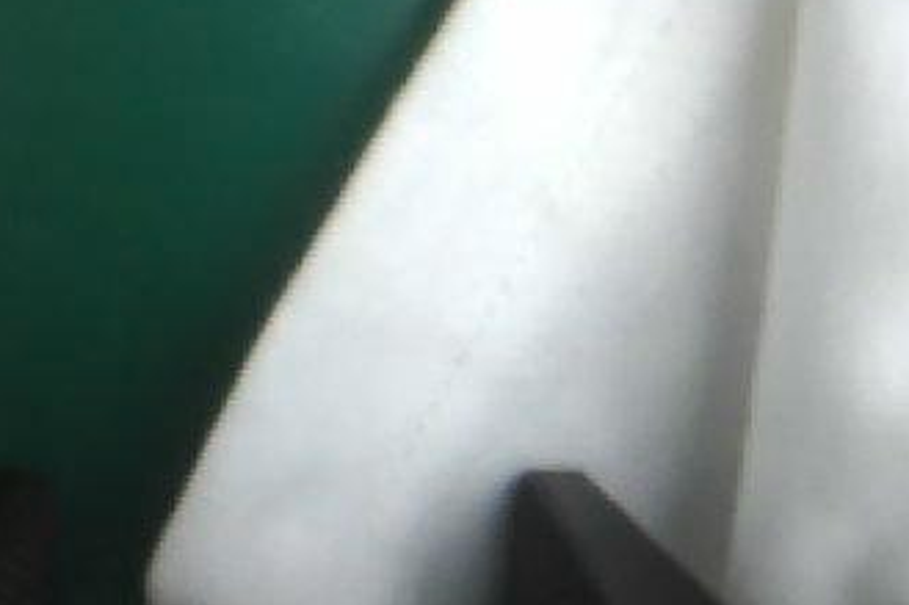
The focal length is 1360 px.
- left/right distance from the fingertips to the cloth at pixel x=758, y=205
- The TCP must translate sideways to align with the cloth at pixel x=758, y=205, by 0.039 meters right.
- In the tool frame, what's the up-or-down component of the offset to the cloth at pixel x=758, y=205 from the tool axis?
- The vertical component of the cloth at pixel x=758, y=205's offset from the gripper axis, in the wrist image, is 0.030 meters up.
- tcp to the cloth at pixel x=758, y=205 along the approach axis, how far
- The approach-axis offset between the TCP and the cloth at pixel x=758, y=205 is 0.009 meters.
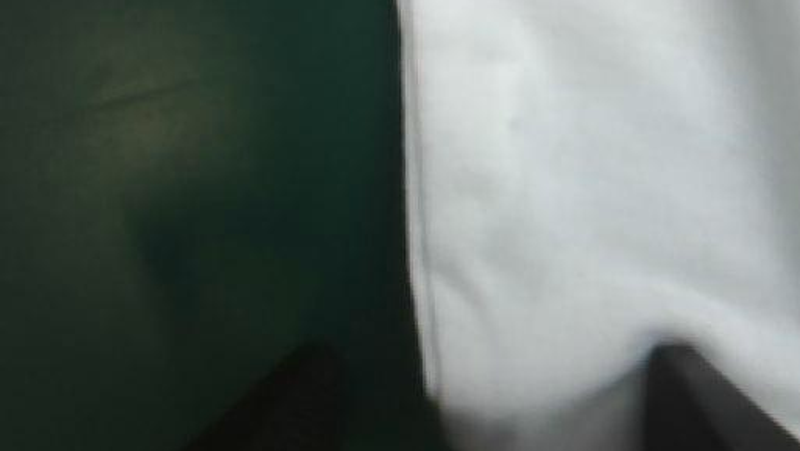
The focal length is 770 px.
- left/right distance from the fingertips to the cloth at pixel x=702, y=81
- The TCP must translate sideways to align with the cloth at pixel x=702, y=81, by 0.028 meters right.
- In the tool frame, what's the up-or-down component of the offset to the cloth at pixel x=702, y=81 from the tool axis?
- The vertical component of the cloth at pixel x=702, y=81's offset from the gripper axis, in the wrist image, is 0.049 meters up.
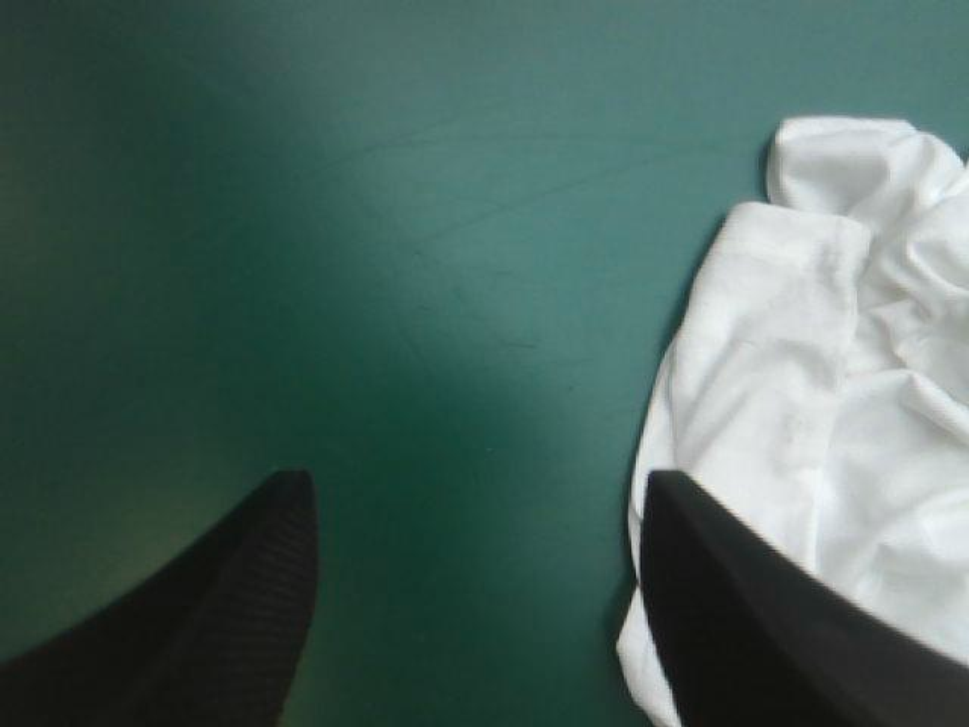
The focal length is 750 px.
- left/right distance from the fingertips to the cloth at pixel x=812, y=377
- The TCP must translate sideways to align with the cloth at pixel x=812, y=377, by 0.137 meters right.
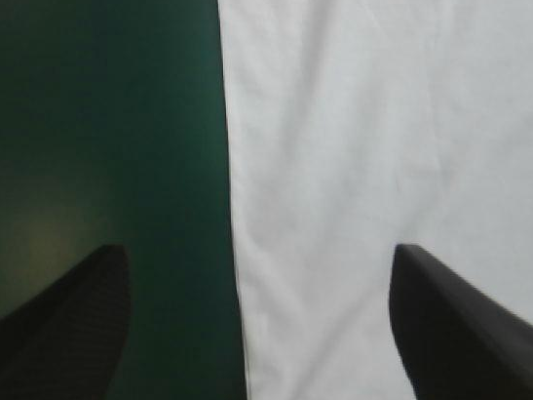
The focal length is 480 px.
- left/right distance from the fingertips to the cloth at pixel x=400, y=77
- The TCP must translate sideways to align with the cloth at pixel x=400, y=77, by 0.082 meters right.
